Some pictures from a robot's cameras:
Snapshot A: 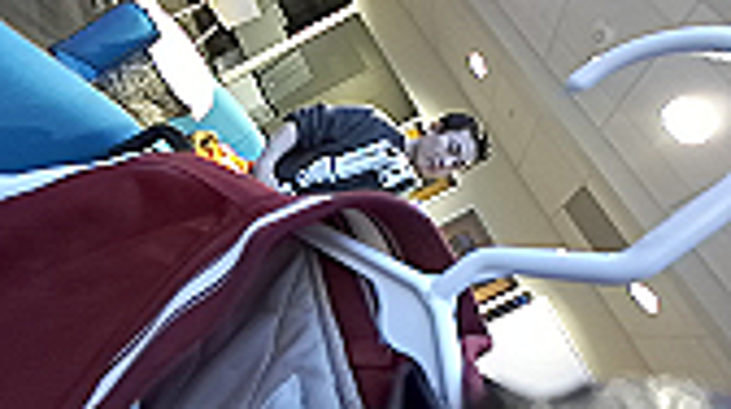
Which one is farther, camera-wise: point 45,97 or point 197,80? Point 197,80.
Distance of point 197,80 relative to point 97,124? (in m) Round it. About 0.9 meters.
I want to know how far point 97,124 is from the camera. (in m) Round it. About 0.9 meters.
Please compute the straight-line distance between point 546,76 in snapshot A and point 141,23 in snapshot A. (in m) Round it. About 2.3 meters.
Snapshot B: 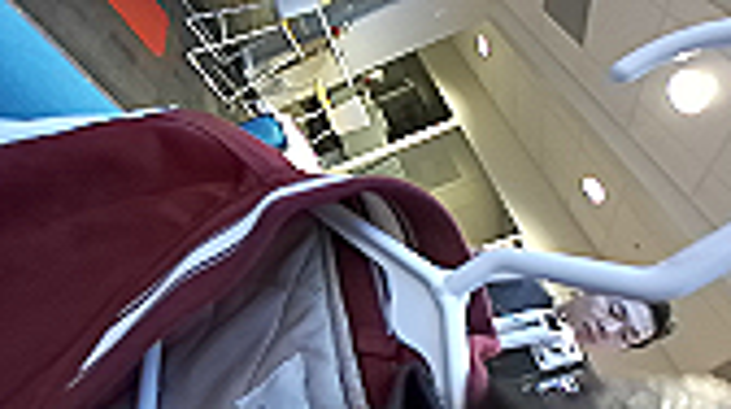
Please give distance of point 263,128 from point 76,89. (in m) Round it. About 1.0 meters.
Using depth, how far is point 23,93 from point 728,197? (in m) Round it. About 2.7 meters.
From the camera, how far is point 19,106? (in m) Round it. About 0.5 meters.
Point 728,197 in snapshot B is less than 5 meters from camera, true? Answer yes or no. Yes.
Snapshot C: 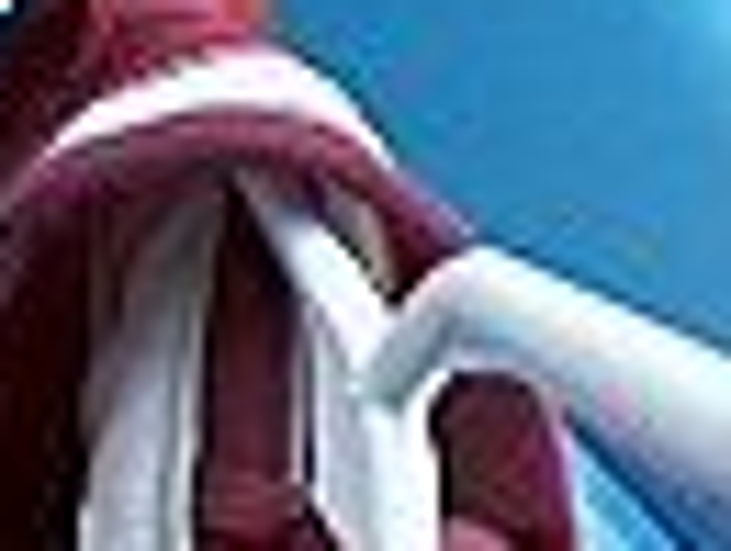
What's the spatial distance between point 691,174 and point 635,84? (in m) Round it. About 0.1 meters.
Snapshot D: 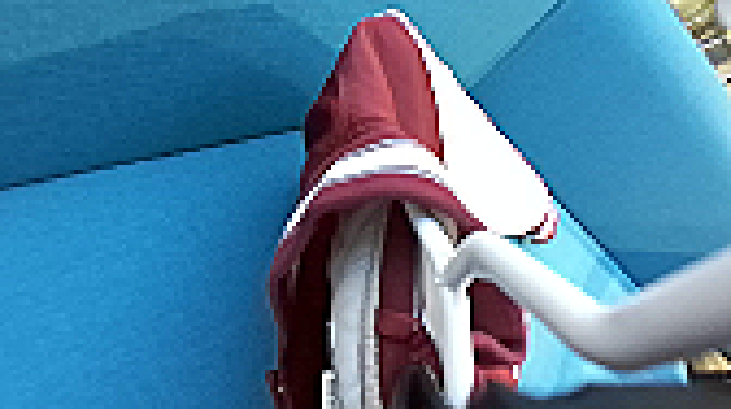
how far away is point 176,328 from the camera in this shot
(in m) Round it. About 0.3 meters.
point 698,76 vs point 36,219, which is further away Point 698,76.
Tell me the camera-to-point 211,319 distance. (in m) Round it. About 0.4 meters.
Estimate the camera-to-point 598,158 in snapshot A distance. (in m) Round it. About 2.4 meters.
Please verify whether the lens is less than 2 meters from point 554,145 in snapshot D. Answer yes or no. Yes.
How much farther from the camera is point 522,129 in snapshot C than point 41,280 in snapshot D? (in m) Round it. 0.5 meters.
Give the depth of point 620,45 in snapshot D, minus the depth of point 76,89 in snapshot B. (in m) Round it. 0.1 meters.
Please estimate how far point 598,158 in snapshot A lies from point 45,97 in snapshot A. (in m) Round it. About 2.6 meters.
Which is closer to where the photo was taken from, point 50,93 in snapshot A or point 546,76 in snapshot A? Point 50,93 in snapshot A.
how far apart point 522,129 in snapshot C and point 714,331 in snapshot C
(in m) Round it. About 0.3 meters.
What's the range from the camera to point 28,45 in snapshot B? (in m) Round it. About 0.5 meters.
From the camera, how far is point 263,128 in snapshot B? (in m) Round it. About 1.6 meters.
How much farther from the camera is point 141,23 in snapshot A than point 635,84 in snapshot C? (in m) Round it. 0.7 meters.
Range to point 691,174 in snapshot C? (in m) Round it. About 0.8 meters.
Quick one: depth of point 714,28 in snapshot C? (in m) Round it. About 0.8 meters.
